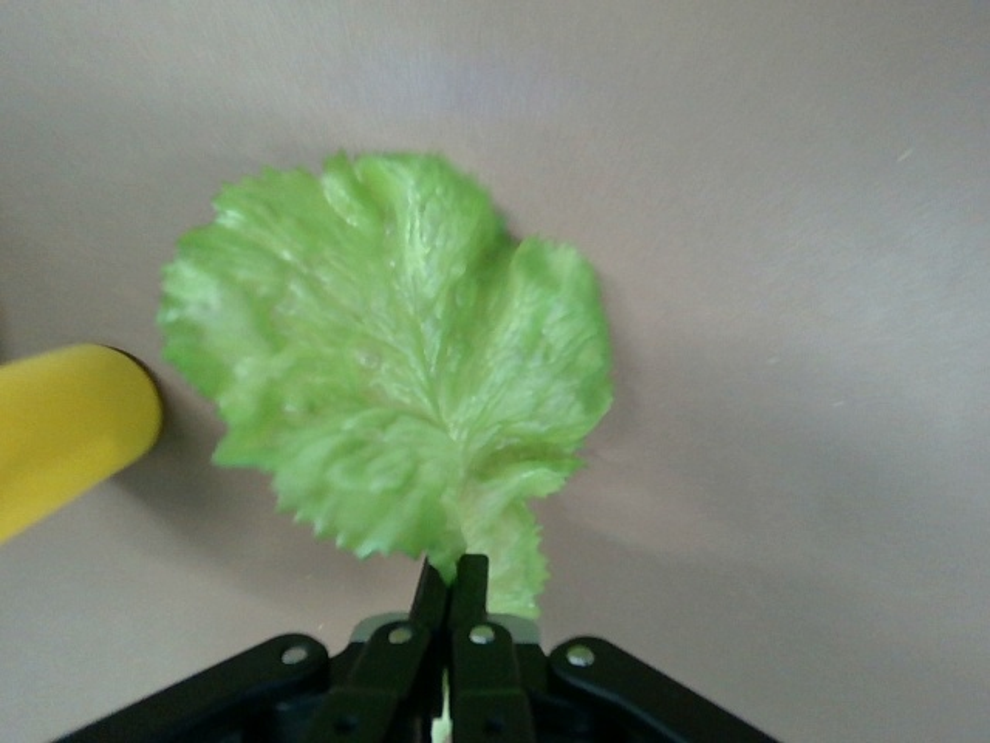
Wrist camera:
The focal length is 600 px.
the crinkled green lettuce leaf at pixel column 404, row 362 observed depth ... 15.6 centimeters.
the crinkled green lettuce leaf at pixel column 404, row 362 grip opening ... 11.9 centimeters.
